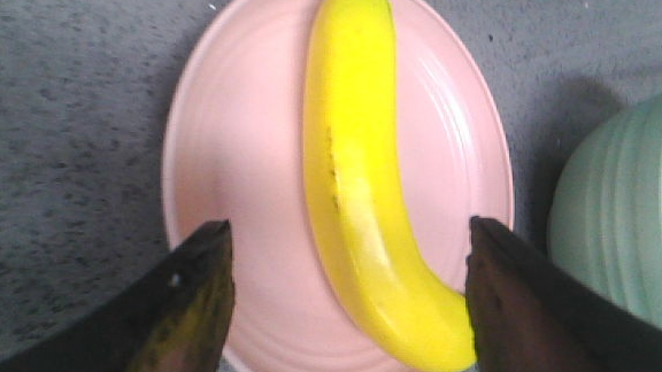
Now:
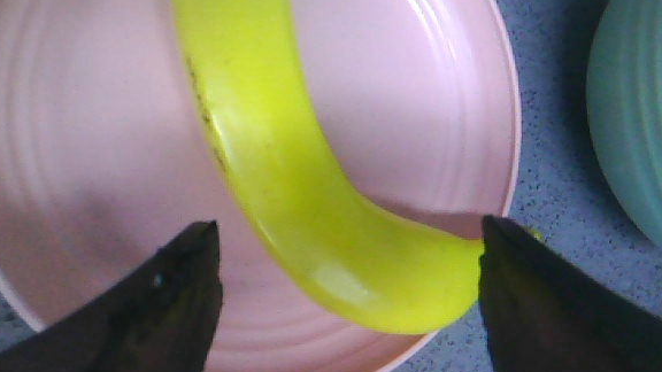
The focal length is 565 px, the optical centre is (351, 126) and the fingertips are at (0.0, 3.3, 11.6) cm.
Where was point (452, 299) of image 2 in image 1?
[458, 351]
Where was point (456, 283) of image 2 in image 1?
[463, 336]
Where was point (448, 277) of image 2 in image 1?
[459, 329]
